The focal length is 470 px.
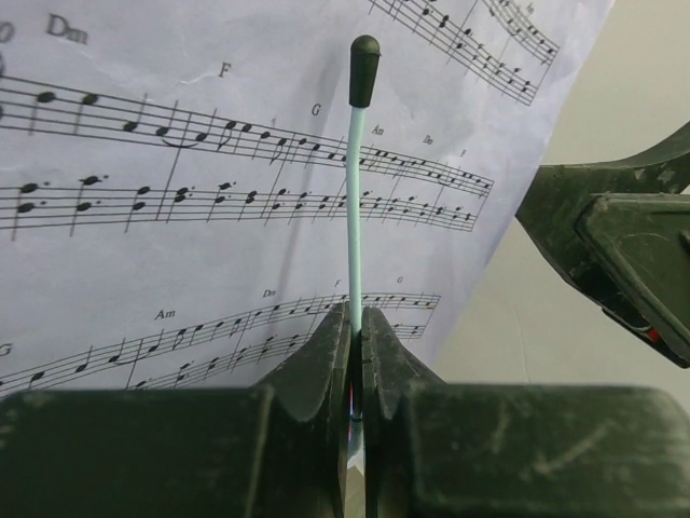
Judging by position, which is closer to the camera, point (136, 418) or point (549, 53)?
point (136, 418)

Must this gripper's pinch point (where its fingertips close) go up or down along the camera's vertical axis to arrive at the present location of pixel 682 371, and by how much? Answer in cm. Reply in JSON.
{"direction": "down", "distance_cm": 10.3}

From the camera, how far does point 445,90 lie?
138 mm

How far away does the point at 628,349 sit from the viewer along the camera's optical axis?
1.686 ft

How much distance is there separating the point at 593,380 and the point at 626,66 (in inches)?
13.93

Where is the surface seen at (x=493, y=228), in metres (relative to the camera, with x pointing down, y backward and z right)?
(-0.013, -0.195, 0.063)

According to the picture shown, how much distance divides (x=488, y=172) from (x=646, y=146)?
0.41 metres

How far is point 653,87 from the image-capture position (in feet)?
1.53

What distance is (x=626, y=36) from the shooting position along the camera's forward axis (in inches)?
18.64

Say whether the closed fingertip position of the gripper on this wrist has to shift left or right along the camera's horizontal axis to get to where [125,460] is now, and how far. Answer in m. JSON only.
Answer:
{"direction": "left", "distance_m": 0.017}

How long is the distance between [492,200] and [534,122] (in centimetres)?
3.3

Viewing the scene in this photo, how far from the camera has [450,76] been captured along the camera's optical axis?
13.7cm

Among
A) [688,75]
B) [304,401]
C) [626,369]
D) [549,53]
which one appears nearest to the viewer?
[304,401]

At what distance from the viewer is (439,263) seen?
18.7cm

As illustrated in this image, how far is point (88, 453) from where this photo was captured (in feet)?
0.11

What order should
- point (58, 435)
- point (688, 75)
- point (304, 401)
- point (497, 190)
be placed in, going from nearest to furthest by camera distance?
point (58, 435), point (304, 401), point (497, 190), point (688, 75)

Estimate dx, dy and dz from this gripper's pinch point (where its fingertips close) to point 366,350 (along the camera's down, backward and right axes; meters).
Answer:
(0.003, 0.039, 0.003)

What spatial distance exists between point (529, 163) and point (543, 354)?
45.9 centimetres

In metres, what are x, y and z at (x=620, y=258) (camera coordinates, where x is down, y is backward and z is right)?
(0.000, -0.140, 0.085)

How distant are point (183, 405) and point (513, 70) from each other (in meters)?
0.15

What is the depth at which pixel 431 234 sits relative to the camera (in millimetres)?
174

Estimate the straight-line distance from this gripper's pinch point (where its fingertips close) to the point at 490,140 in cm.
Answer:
8.0

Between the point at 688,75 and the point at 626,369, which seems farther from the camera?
the point at 626,369

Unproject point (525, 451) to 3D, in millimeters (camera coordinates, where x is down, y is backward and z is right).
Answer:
(13, -31, 12)

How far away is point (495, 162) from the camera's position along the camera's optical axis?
0.17 meters

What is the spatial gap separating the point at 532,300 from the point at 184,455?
593mm

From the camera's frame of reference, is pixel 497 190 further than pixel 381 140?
Yes
